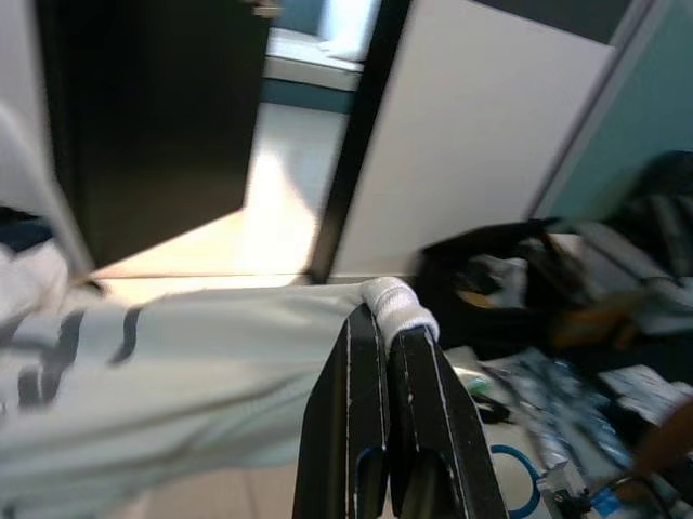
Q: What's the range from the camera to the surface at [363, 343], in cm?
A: Around 8.7cm.
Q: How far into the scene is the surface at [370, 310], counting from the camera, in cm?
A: Around 10.3cm.
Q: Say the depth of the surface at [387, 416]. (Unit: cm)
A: Around 7.1cm.
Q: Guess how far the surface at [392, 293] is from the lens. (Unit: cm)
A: Around 10.2cm.
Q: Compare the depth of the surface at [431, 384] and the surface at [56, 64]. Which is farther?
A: The surface at [56, 64].
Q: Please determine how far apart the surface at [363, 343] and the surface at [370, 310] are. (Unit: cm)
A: Around 1.7cm.
